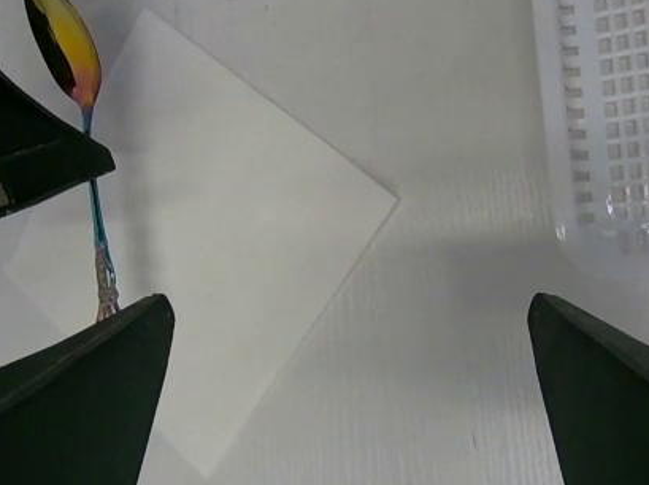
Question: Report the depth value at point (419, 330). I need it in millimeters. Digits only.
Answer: 309

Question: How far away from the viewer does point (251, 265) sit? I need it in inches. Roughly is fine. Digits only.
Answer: 14

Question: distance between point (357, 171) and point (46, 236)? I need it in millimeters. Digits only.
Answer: 219

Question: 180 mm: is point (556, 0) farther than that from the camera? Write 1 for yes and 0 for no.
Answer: 1

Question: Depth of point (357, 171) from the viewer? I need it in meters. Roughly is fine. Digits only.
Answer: 0.32

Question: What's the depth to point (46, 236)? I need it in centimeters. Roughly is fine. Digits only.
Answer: 41

